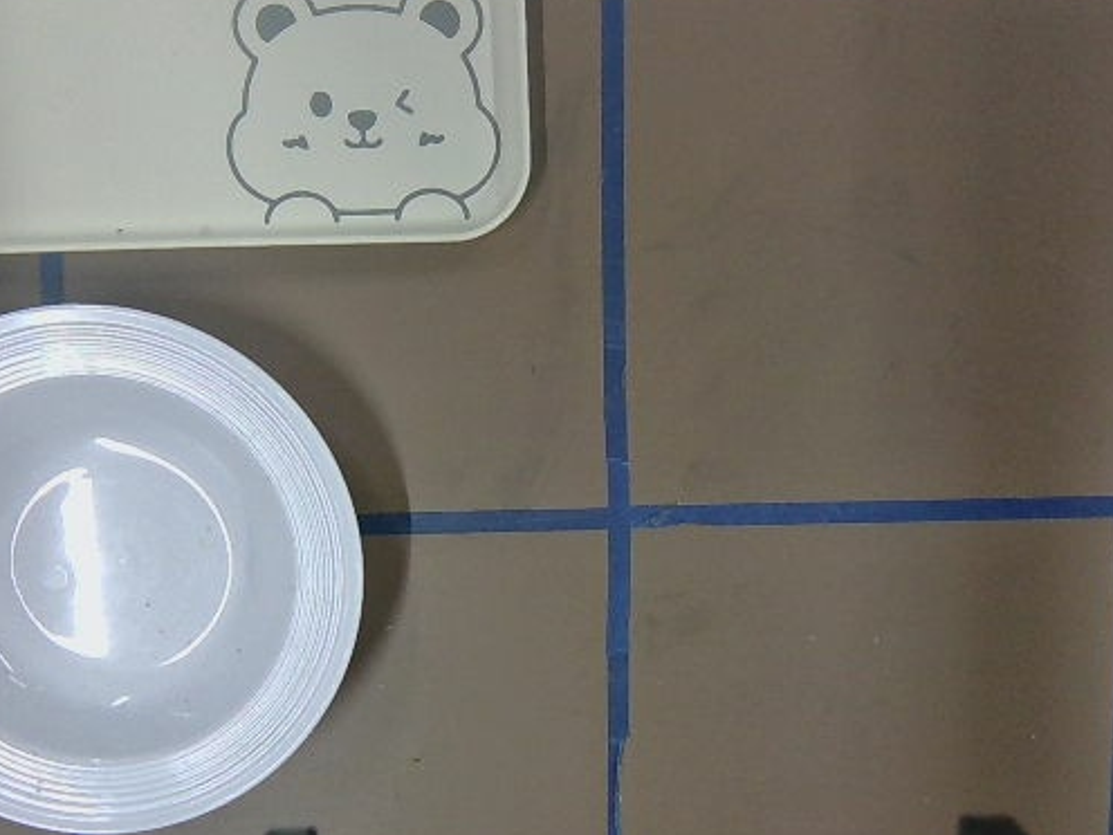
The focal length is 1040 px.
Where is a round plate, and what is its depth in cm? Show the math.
Position in the image: (97, 537)
Opposite edges: (96, 308), (96, 831)
Span in pixels = 831 − 308 = 523 px
Real span ≈ 22.2 cm
Distance = focal length × real span / span in pixels = 1040 × 22.2 / 523 = 44.1 cm
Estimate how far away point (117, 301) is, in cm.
44.8
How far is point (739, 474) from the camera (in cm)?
46.6
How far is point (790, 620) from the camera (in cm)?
47.4
